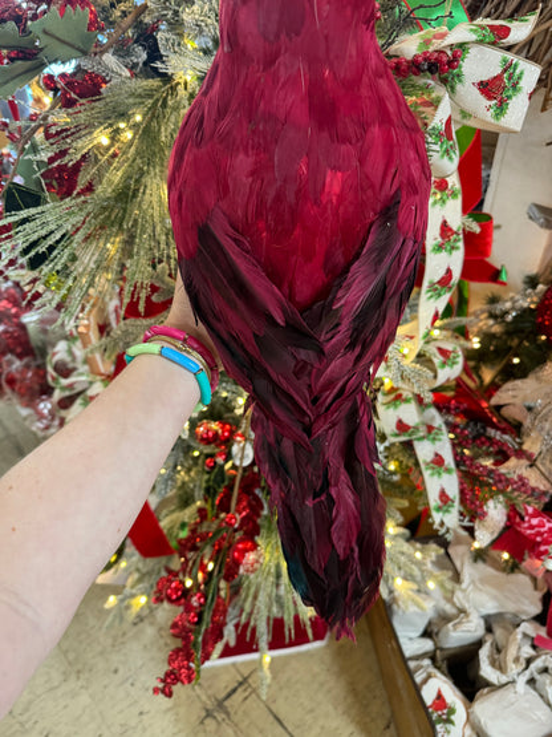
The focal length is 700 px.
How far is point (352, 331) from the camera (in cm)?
46.4
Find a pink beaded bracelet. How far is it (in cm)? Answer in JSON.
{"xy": [190, 344], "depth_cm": 55.3}
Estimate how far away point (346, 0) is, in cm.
41.4
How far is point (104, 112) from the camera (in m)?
0.652
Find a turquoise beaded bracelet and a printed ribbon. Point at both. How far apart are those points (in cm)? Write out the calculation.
Turquoise beaded bracelet: at (175, 360), depth ≈ 54.1 cm
Printed ribbon: at (446, 241), depth ≈ 66.7 cm
Difference across the image ≈ 26.6 cm
Depth difference = 66.7 - 54.1 = 12.6 cm
Distance = √(difference across the image² + depth difference²) = √(26.6² + 12.6²) = 29.4 cm
